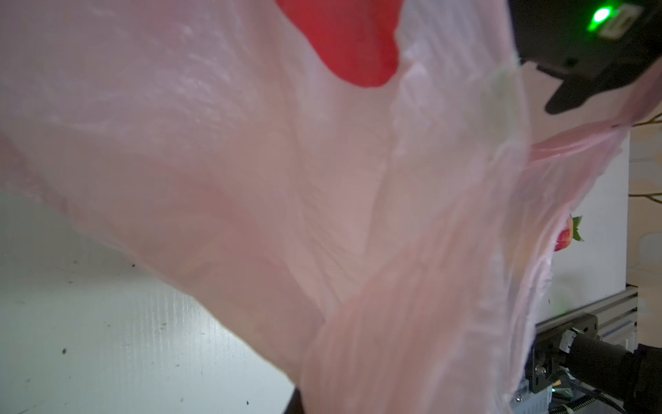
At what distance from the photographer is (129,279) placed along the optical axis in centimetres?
15.2

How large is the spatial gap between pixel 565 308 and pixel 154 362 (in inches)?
21.46

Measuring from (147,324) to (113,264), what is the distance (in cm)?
4.4

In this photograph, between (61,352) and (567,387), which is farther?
(567,387)

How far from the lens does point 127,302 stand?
152 mm

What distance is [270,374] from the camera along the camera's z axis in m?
0.190

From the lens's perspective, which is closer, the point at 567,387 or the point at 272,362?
the point at 272,362

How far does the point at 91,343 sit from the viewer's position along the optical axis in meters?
0.145

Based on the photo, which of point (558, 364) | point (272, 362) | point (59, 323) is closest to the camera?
point (59, 323)

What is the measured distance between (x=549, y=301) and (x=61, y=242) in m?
0.551

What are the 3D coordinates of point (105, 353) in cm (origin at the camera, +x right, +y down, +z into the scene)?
(-14.5, 8.8, 14.8)

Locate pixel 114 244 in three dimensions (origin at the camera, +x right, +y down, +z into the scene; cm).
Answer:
(-13.8, 2.2, 14.7)

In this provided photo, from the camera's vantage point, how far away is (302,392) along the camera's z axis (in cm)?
6.9

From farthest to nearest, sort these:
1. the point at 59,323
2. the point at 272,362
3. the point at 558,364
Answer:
the point at 558,364
the point at 272,362
the point at 59,323

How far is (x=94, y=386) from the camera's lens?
0.146 m

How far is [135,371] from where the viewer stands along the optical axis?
0.154 metres

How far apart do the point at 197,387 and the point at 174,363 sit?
0.082ft

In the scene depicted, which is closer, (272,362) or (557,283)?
(272,362)

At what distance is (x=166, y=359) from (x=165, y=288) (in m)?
0.047

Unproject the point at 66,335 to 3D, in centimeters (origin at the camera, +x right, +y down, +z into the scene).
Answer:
(-16.1, 7.3, 14.1)

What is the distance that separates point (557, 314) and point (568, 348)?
44 millimetres

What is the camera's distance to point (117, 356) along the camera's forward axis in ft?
0.494

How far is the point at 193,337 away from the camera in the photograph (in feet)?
0.549
